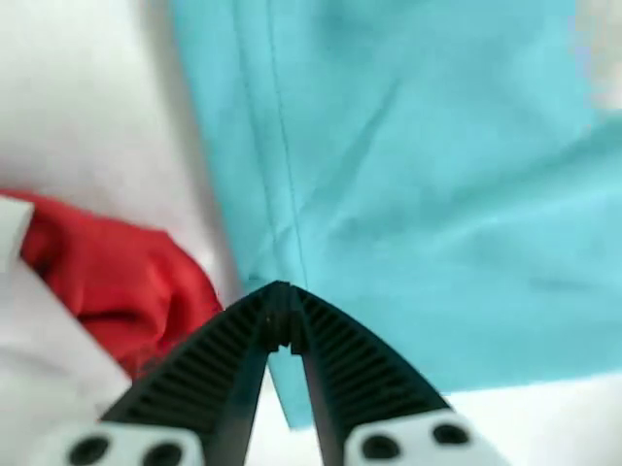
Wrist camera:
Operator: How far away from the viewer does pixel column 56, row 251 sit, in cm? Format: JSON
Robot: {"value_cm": 12.1}
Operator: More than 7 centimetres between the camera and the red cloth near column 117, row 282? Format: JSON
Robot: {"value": true}
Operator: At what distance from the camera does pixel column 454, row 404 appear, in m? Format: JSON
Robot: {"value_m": 0.195}
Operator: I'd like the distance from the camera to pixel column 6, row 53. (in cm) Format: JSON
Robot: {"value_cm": 10.7}
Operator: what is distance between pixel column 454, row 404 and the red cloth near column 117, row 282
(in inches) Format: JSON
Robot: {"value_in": 6.0}
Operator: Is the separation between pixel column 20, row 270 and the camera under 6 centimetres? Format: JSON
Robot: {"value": false}
